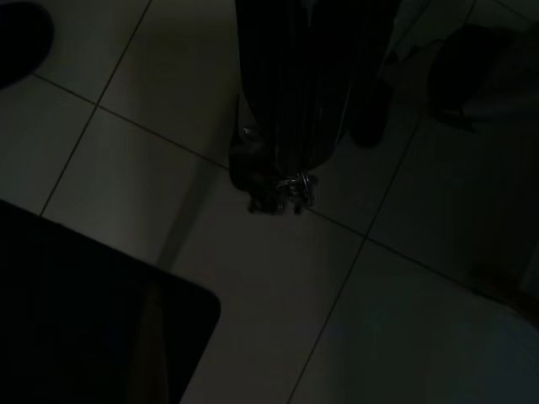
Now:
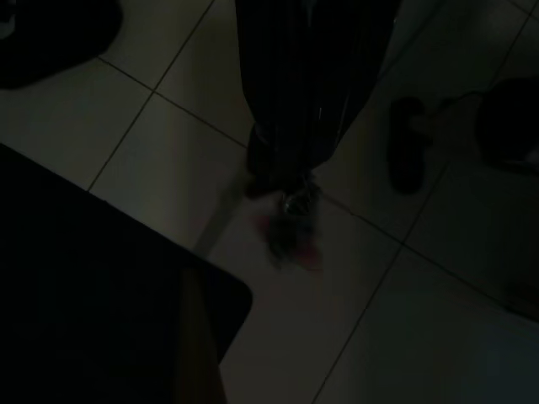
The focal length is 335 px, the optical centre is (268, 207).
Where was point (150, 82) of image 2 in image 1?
[92, 95]
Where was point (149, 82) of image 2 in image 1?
[91, 96]
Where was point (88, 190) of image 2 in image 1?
[41, 214]
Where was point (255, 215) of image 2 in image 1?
[215, 223]
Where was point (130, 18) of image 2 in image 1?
[63, 29]
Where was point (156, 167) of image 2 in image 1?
[108, 184]
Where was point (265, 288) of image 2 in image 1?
[232, 294]
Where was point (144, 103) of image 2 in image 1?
[88, 118]
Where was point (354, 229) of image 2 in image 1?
[317, 227]
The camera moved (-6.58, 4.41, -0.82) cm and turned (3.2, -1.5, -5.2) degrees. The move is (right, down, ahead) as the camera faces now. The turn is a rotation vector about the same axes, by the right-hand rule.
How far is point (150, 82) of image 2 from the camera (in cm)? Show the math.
Same point in image 1: (92, 95)
Lens distortion: small
With the camera's turn undone = (92, 95) rotated by (-3.2, 1.5, 5.2) degrees = (116, 102)
Disparity in x = 116 - 150 = -34 px
Pixels from centre = 116 - 268 = -152 px
Depth = (focal length × move right - pixels from centre × move ahead) / disparity = (335 × (-6.58) - (-152) × (-0.82)) / (-34) = (-2204.3 - 124.64) / (-34) = -2328.94 / (-34) = 68.5 cm
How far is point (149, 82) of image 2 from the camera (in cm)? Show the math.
Same point in image 1: (91, 96)
Lens distortion: small
With the camera's turn undone = (91, 96) rotated by (-3.2, 1.5, 5.2) degrees = (115, 103)
Disparity in x = 115 - 149 = -34 px
Pixels from centre = 115 - 268 = -153 px
Depth = (focal length × move right - pixels from centre × move ahead) / disparity = (335 × (-6.58) - (-153) × (-0.82)) / (-34) = (-2204.3 - 125.46) / (-34) = -2329.76 / (-34) = 68.5 cm
